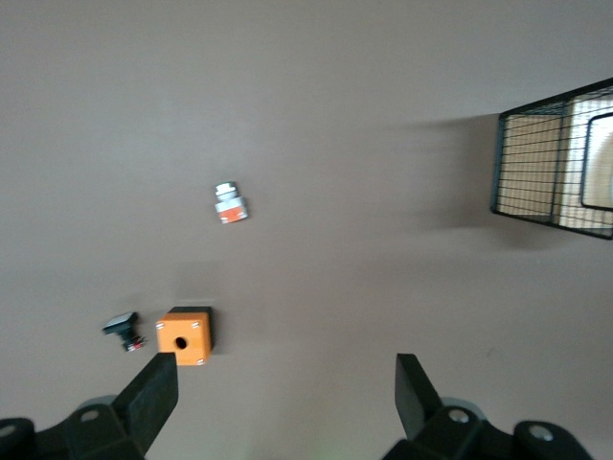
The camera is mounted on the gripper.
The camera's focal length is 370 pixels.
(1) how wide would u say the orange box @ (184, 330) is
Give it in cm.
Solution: Looks like 8.4 centimeters.
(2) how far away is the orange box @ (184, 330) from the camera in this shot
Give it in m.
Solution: Estimated at 0.589 meters.
